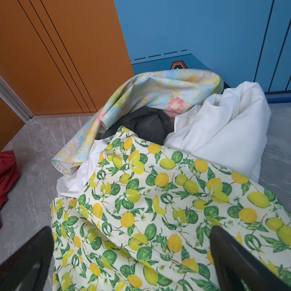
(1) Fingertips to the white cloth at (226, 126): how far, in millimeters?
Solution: 257 millimeters.
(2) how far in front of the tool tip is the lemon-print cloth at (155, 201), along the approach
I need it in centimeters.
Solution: 13.4 centimeters.
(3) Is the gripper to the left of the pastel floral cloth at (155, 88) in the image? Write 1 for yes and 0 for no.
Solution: 1
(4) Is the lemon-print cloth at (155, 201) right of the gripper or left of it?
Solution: Right.
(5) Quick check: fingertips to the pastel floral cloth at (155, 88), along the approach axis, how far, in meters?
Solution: 0.365 meters.
